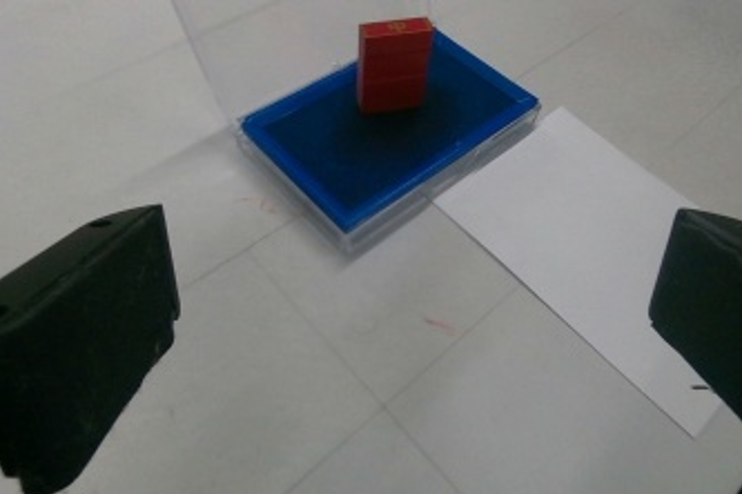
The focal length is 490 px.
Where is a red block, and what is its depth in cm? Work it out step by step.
Position in the image: (395, 65)
Edges: (357, 65), (426, 65)
Size in the image = 426 - 357 = 69 px
Actual size ~ 3.2 cm
Distance from the camera = focal length * actual size / size in the image = 490 * 3.2 / 69 = 22.7 cm
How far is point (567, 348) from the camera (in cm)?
19.9
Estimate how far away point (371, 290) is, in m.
0.208
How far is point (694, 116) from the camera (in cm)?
28.0
